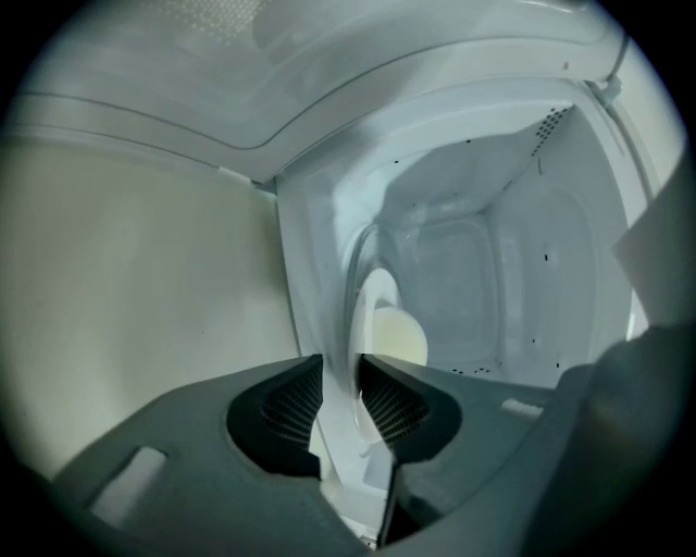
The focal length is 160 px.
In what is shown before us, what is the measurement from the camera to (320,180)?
10.2cm

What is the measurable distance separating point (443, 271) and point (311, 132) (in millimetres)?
306

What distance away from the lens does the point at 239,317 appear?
0.325ft

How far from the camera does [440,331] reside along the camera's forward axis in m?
0.292

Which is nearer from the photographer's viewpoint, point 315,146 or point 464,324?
point 315,146

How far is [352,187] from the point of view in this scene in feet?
0.419

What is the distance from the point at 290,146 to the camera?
0.077m

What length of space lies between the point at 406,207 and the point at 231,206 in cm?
23.1

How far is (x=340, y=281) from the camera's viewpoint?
0.119m

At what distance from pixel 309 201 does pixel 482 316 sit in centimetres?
33.8

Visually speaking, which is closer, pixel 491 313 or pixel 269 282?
pixel 269 282

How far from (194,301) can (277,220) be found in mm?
91

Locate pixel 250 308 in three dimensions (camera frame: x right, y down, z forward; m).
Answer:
(-0.068, 0.023, 0.107)

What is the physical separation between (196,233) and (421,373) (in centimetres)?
14.7

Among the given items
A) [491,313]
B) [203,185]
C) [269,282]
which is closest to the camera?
[203,185]

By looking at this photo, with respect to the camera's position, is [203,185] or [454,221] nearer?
[203,185]

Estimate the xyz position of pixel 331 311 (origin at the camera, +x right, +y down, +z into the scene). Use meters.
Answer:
(-0.010, 0.025, 0.112)

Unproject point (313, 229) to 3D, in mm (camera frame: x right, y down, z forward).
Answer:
(-21, -31, 105)

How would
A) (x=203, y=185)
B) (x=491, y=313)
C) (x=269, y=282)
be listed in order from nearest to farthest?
(x=203, y=185)
(x=269, y=282)
(x=491, y=313)

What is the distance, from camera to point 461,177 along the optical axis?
152 mm

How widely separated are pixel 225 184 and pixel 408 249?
30.6 centimetres

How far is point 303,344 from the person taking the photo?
12.3cm

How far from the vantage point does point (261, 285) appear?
0.116 metres
